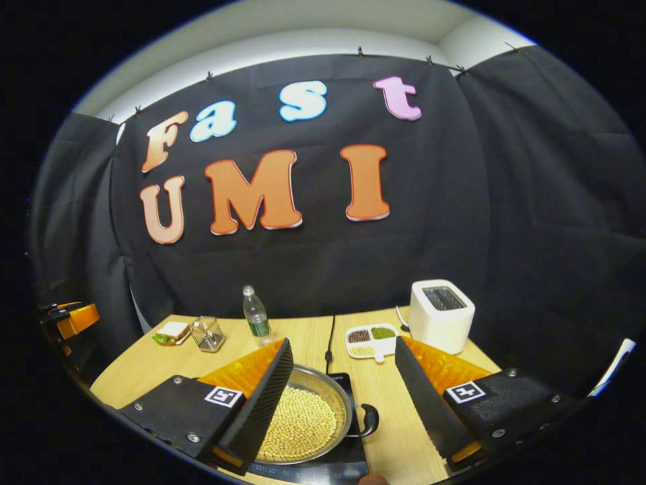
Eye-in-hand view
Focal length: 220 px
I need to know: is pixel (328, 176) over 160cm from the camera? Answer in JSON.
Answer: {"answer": false}
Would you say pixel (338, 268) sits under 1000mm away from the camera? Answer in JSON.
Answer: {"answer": true}
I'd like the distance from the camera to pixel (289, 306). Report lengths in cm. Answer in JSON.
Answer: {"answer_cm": 82.2}
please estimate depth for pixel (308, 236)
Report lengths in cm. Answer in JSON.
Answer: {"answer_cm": 76.8}
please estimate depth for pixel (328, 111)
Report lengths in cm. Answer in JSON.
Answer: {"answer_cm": 68.0}
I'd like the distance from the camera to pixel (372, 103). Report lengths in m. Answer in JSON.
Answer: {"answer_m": 0.665}
